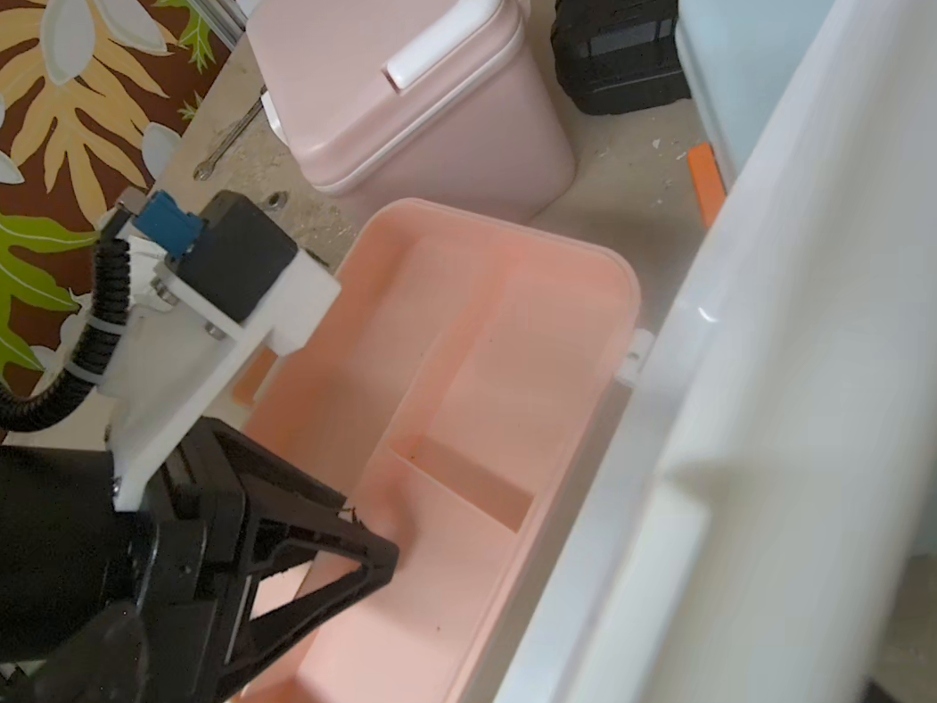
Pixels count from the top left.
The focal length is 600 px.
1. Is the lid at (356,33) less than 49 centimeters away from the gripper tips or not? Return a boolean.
true
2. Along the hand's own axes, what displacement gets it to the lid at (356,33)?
5.4 centimeters left, then 5.6 centimeters up, then 34.1 centimeters forward
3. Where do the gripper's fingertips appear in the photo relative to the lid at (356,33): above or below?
below
